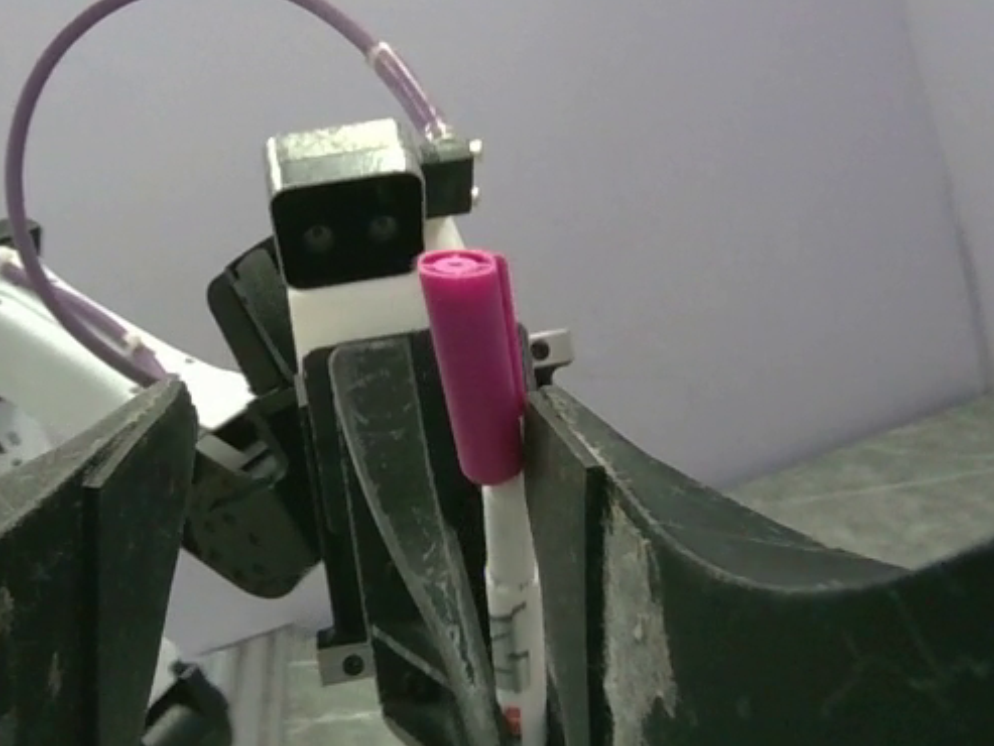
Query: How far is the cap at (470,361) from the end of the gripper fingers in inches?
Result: 1 inch from the fingertips.
